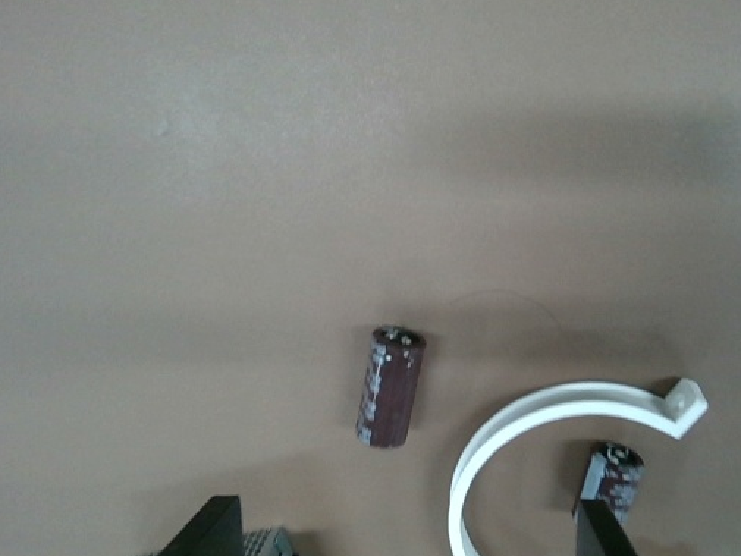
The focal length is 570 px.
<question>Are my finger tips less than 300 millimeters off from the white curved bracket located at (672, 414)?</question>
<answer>Yes</answer>
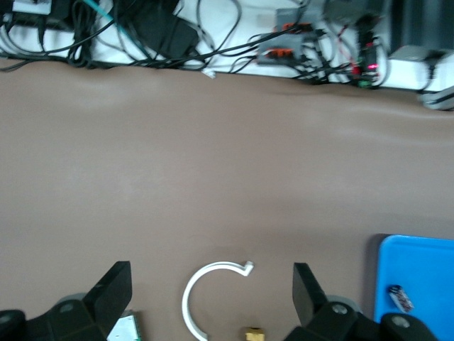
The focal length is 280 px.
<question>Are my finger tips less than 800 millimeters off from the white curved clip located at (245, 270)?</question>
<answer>Yes</answer>
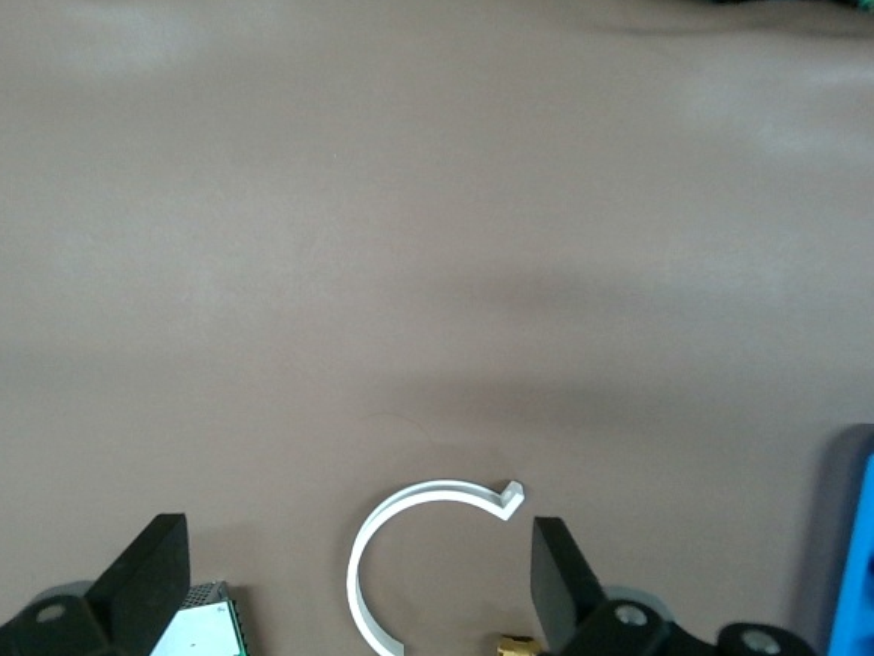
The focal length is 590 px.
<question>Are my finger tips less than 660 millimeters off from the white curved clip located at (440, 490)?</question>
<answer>Yes</answer>
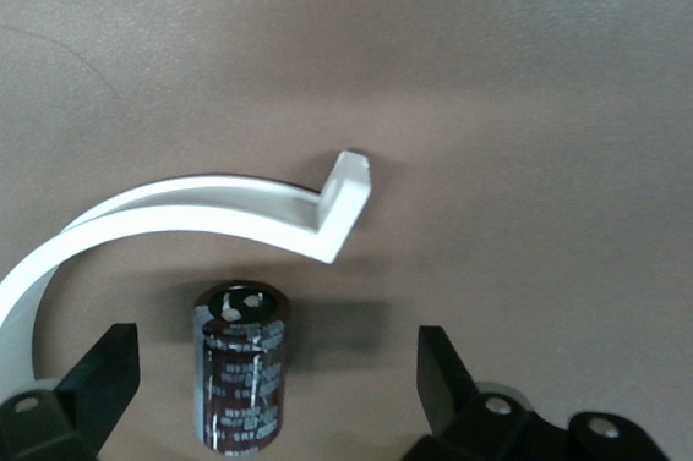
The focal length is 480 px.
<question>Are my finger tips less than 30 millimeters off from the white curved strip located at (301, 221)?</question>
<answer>No</answer>
